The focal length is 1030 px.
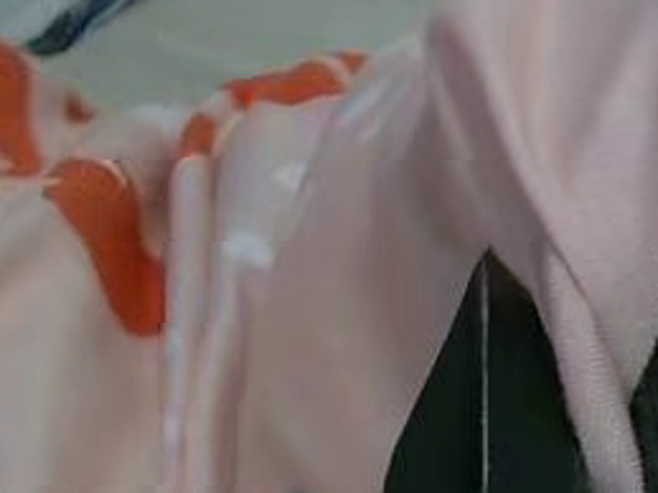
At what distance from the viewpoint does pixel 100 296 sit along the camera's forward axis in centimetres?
18.3

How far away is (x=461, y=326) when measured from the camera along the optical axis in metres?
0.085

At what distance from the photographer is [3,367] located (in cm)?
16.5

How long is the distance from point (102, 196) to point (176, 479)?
73mm

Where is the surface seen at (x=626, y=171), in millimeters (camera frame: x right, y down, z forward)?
(23, -6, 77)

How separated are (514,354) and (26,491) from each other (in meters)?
0.091

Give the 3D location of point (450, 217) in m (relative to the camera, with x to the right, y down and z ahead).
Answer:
(0.013, -0.003, 0.109)

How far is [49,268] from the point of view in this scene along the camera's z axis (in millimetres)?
185

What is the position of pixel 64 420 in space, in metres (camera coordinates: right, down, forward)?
(-0.037, 0.024, 0.159)

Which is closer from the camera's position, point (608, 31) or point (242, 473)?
point (608, 31)

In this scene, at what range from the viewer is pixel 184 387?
165 millimetres

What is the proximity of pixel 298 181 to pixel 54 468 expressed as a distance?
5.7 centimetres

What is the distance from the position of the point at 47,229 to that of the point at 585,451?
139 mm

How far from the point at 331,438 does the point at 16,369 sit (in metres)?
0.059

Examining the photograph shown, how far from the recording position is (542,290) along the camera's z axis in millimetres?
79

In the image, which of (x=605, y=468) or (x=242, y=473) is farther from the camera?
(x=242, y=473)

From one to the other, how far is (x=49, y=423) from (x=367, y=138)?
0.061 m

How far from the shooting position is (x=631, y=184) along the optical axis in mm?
77

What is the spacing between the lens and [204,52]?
804 millimetres

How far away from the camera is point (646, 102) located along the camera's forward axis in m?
0.079
